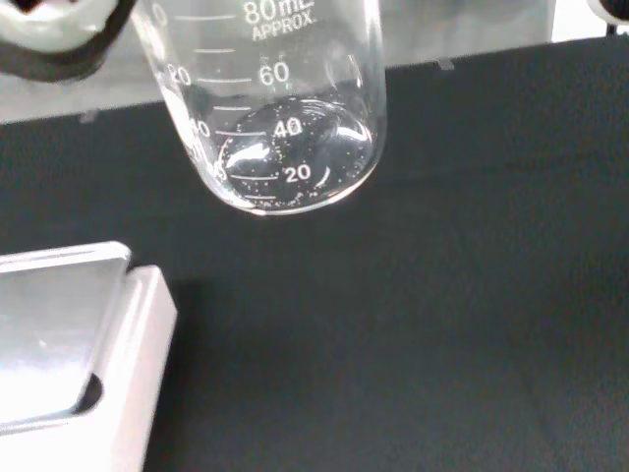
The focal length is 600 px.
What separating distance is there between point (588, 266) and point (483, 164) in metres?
0.182

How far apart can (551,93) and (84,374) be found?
632 mm

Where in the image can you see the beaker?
(270,109)

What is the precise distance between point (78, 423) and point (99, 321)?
0.072 metres

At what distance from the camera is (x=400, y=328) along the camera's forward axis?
45.5 centimetres

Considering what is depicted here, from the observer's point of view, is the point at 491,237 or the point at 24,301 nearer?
the point at 24,301

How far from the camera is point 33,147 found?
2.642 ft

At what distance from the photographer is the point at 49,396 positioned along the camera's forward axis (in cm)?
34.7

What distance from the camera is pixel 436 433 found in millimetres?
380

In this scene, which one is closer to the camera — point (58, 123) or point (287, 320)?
point (287, 320)

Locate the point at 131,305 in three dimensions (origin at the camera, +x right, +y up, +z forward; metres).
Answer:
(-0.131, -0.048, 0.426)

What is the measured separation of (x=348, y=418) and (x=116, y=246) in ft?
0.692

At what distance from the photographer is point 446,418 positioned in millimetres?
388

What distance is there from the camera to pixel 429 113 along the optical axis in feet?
2.449

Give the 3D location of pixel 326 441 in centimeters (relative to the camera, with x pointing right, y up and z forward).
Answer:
(0.6, -13.1, 38.5)

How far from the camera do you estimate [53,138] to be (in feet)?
2.705

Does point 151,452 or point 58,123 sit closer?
point 151,452

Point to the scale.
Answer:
(80, 355)

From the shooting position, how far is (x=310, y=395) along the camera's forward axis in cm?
41.6
